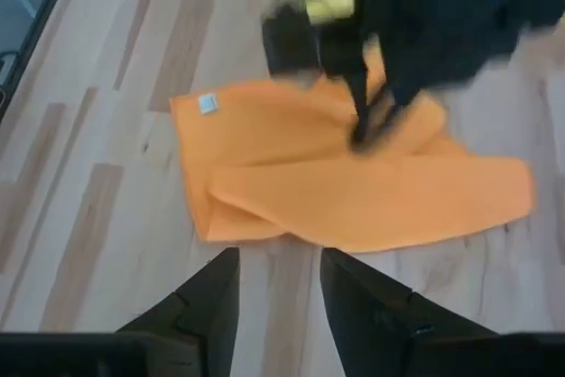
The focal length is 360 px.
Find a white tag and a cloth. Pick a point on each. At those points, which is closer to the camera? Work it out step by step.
White tag: pixel (207, 100), depth ≈ 41.6 cm
Cloth: pixel (278, 180), depth ≈ 36.6 cm
Comparison: 36.6 < 41.6
Closer to the camera: cloth
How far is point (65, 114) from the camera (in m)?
0.435
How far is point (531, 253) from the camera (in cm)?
32.6
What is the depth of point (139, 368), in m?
0.036
